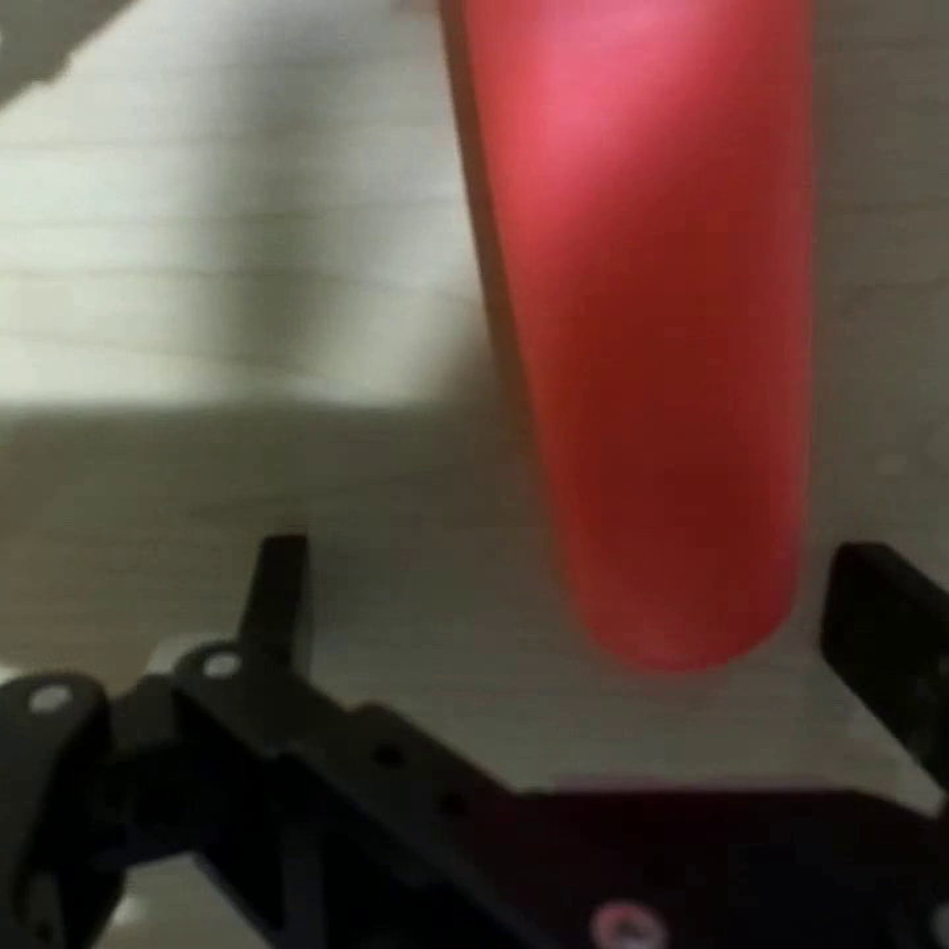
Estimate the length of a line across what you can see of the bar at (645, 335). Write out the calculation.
Physical size ≈ 4.5 cm
Opposite edges: (492, 337), (811, 334)
Size in pixels = √((811 - 492)² + (337 - 334)²) = 319 px
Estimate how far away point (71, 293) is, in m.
0.148
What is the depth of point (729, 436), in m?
0.130
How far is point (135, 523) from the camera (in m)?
0.160
